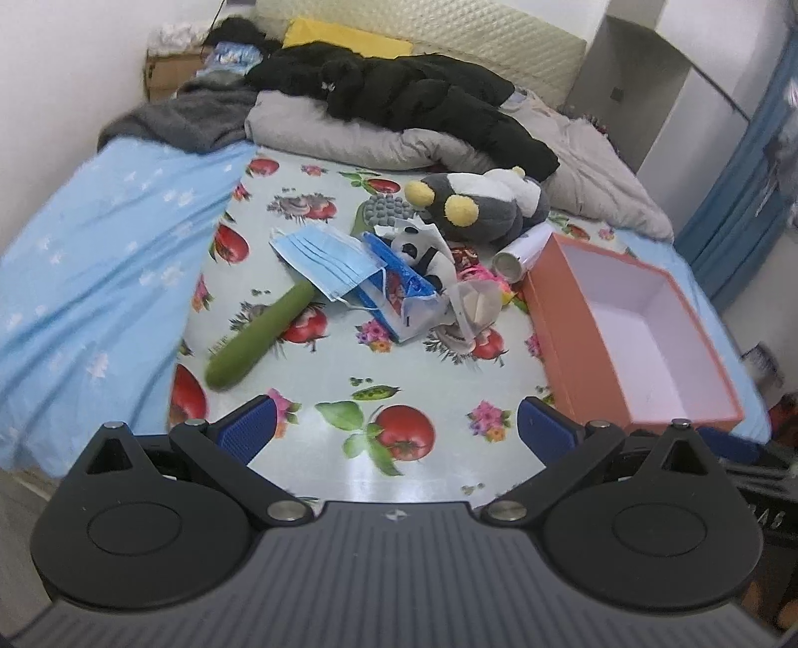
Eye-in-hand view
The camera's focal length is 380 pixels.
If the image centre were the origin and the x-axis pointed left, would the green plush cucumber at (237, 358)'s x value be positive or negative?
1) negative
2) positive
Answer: 2) positive
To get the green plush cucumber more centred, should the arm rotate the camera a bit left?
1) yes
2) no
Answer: 1) yes
